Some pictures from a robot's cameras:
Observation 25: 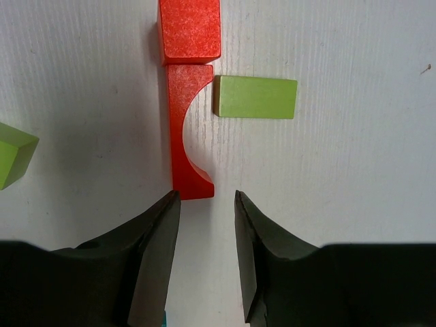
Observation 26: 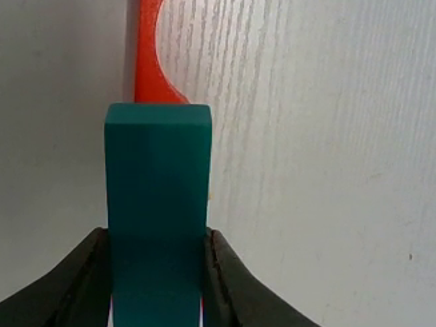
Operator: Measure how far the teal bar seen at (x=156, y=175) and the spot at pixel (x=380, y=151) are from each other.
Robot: 16.4 centimetres
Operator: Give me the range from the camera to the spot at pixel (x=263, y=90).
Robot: 24.1 centimetres
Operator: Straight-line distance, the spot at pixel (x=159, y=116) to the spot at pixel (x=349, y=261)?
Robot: 18.6 centimetres
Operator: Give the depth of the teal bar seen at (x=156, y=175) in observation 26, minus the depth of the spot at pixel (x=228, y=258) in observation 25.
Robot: -7.9 centimetres
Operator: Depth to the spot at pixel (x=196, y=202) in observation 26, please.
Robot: 13.1 centimetres
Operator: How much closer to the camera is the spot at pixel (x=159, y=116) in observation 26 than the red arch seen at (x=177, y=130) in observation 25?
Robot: 2.1 centimetres
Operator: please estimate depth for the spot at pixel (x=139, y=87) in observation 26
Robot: 20.9 centimetres
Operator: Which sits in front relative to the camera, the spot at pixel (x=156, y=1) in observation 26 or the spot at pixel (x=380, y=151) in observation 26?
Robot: The spot at pixel (x=156, y=1) in observation 26
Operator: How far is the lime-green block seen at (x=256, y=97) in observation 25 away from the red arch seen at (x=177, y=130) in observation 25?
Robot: 5.3 centimetres
